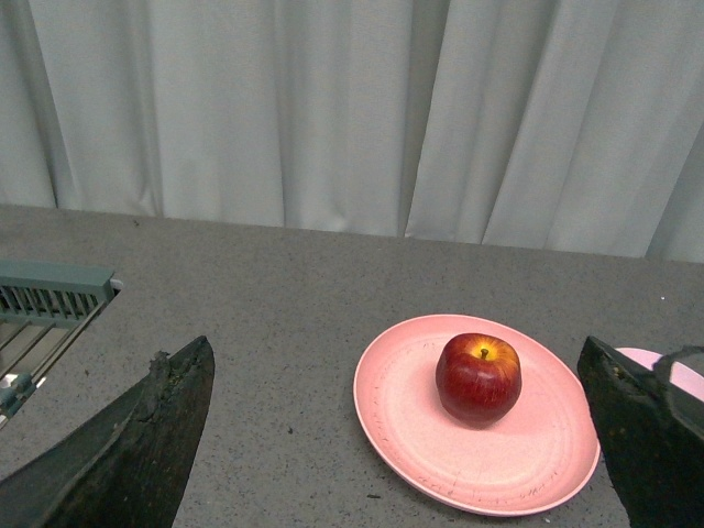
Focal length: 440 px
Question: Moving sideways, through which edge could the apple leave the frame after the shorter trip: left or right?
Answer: right

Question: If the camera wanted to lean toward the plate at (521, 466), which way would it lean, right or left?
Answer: right

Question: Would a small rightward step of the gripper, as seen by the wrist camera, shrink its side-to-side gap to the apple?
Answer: yes

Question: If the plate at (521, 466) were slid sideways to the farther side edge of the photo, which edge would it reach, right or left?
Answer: left

